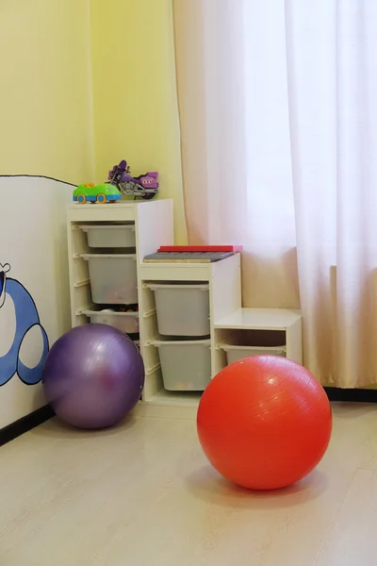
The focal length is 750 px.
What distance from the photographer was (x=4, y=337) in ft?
10.3

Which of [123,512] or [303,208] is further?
[303,208]

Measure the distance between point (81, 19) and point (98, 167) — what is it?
0.75 metres

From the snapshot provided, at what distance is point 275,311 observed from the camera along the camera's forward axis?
11.9 feet

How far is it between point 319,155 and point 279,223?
38cm

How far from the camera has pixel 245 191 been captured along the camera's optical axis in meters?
3.59

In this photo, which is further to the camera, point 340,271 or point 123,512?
point 340,271

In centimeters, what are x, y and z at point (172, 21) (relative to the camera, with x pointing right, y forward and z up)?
(-8, 368, 129)

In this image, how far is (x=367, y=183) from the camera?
3299mm

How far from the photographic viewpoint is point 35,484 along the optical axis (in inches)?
106

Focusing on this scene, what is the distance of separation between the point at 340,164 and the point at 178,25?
1.06 m

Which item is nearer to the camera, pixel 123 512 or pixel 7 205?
pixel 123 512

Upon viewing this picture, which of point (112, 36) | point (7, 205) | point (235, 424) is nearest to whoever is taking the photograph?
point (235, 424)

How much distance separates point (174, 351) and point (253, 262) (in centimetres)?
59

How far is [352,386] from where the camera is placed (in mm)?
3426

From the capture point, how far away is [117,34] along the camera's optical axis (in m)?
3.81

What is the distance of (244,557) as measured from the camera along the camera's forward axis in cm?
211

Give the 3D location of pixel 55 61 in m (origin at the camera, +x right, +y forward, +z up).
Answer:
(-0.63, 3.52, 1.04)

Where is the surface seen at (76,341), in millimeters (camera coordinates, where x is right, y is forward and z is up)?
(-478, 3199, -248)

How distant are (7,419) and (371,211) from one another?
5.97ft

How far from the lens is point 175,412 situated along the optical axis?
3426mm

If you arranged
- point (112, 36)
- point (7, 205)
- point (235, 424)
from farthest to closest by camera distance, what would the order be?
1. point (112, 36)
2. point (7, 205)
3. point (235, 424)

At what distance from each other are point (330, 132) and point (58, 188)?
1.29m
